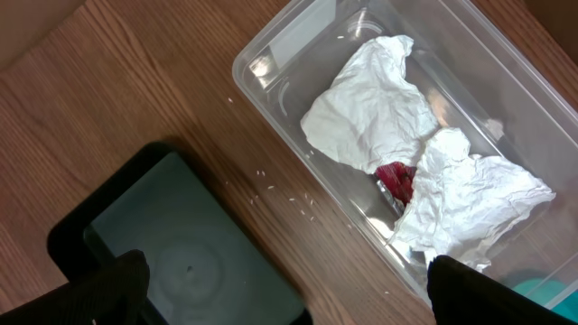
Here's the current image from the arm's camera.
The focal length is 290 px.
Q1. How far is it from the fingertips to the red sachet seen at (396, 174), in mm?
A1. ~241mm

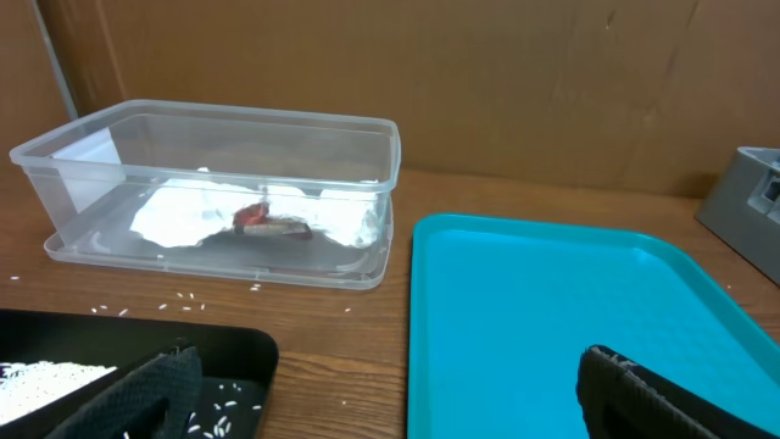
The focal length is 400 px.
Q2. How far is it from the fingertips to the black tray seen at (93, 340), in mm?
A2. ~261mm

